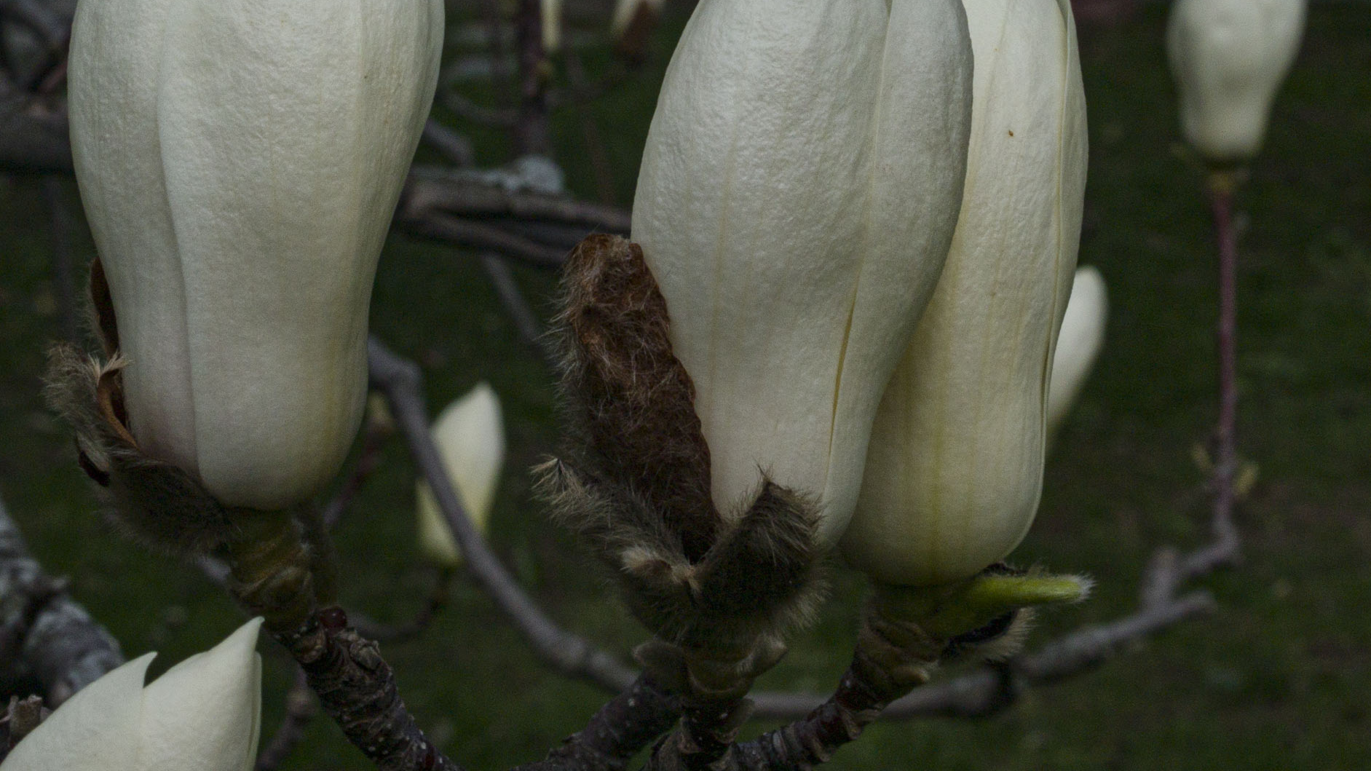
> how far apart the fuzzy brown bud sheath at <668, 489> and the small distant bud at <1235, 39>
[a] 19.7cm
[b] 35.0cm
[c] 62.1cm
b
> how wide the fuzzy brown bud sheath at <668, 489> is?
[a] 3.9cm
[b] 2.0cm
b
> What's the distance from my viewpoint to the unopened flower bud at <253, 139>?
[a] 25.9cm
[b] 40.1cm
a
> What is the maximum extent of the fuzzy brown bud sheath at <668, 489>?
[a] 4.8cm
[b] 2.6cm
a
